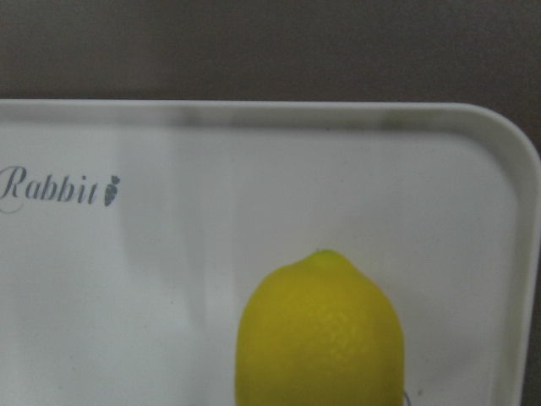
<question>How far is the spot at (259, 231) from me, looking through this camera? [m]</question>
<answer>0.184</answer>
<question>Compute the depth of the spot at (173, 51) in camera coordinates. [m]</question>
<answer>0.190</answer>
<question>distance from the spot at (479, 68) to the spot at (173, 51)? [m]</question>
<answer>0.136</answer>
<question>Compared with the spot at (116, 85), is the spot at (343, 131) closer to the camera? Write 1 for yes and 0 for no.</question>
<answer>1</answer>
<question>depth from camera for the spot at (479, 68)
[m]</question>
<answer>0.156</answer>
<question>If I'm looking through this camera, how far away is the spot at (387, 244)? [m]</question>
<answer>0.169</answer>
